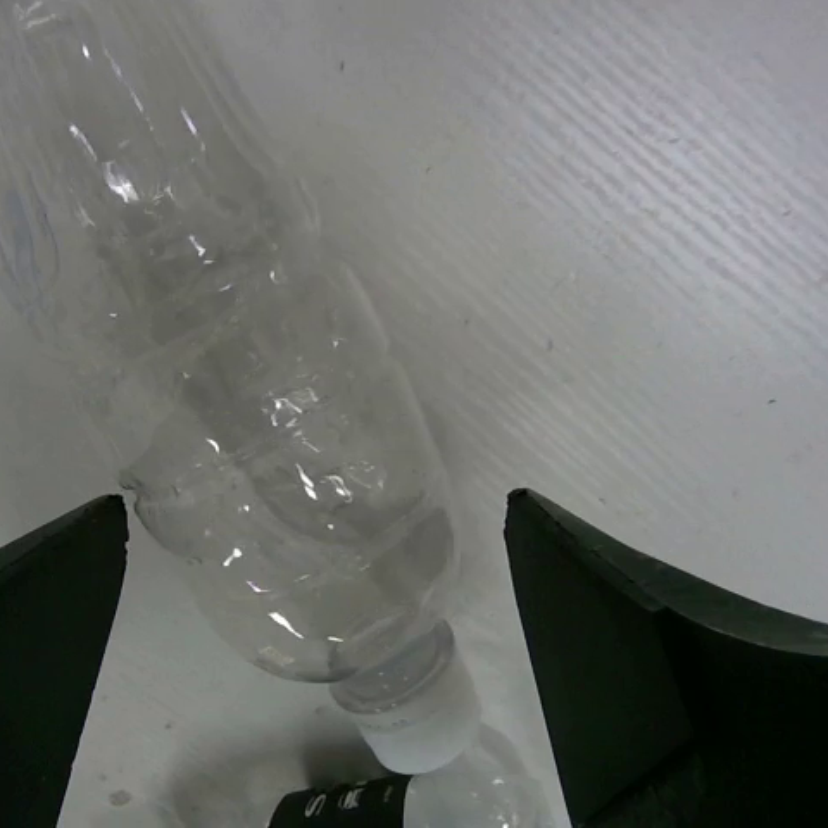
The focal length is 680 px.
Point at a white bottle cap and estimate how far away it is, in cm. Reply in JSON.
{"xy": [414, 737], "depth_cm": 18.8}
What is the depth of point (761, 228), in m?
0.151
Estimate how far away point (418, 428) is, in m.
0.173
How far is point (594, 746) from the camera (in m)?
0.098
